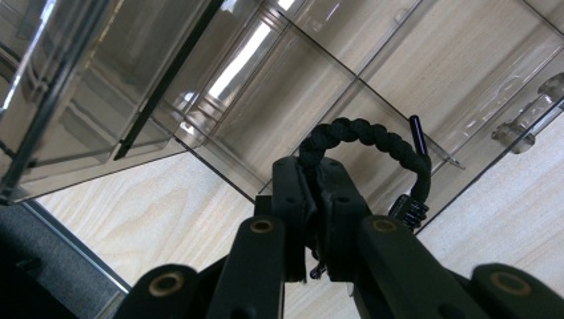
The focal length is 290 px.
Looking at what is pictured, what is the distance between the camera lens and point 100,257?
198mm

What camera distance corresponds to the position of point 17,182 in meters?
0.069

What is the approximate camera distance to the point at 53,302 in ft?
3.095

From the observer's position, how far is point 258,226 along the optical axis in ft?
0.240

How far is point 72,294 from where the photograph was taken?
105.8 centimetres

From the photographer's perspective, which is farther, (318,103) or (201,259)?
(201,259)

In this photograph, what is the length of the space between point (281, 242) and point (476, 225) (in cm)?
13.6

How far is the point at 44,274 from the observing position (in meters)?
1.058

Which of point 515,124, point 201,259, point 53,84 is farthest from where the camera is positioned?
point 201,259

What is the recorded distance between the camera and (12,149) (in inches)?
2.65

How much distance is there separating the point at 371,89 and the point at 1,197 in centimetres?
14.6

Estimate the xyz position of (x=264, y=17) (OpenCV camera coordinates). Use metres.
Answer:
(-0.010, -0.074, 0.151)

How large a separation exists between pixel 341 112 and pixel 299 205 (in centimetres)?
8.8

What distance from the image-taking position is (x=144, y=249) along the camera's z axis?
191mm

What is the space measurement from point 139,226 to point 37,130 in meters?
0.138

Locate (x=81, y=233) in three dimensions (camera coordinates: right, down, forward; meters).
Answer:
(-0.138, 0.051, 0.197)

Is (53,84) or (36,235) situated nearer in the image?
(53,84)
